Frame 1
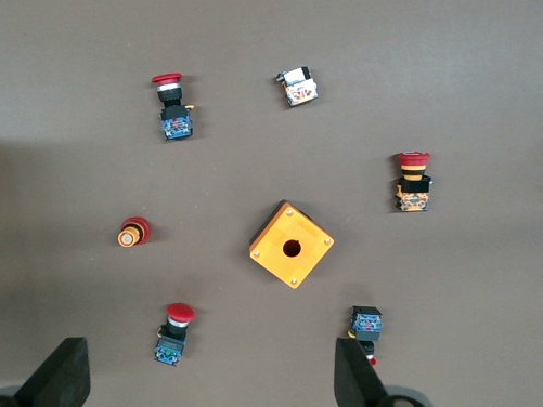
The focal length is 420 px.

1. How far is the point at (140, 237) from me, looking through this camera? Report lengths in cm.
52.6 cm
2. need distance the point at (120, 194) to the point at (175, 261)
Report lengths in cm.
11.5 cm
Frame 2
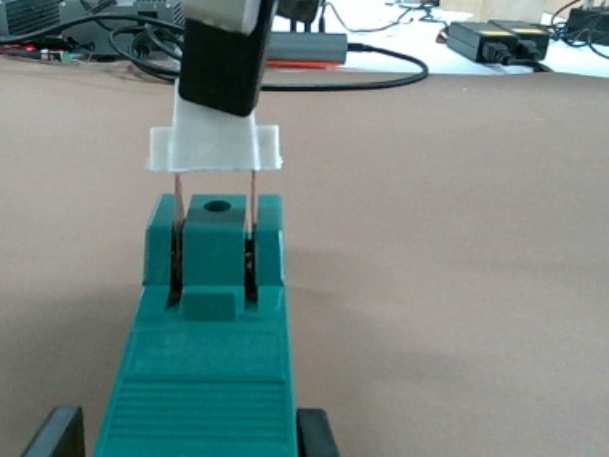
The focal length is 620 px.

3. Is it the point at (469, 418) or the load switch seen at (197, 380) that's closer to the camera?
The load switch seen at (197, 380)
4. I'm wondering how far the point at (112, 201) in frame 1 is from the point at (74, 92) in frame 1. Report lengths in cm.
14.7 cm
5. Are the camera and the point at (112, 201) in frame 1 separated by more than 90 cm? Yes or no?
No
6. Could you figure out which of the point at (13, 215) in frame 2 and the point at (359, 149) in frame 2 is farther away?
The point at (359, 149) in frame 2
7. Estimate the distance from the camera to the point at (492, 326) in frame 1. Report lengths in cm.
60.8 cm
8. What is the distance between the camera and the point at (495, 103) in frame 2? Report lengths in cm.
52.7 cm
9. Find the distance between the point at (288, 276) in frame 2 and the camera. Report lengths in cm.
25.3 cm
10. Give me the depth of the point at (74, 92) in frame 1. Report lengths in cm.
52.1 cm
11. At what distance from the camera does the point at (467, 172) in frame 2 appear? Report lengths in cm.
37.6 cm
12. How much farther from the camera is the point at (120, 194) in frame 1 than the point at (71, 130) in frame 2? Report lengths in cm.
13.6 cm
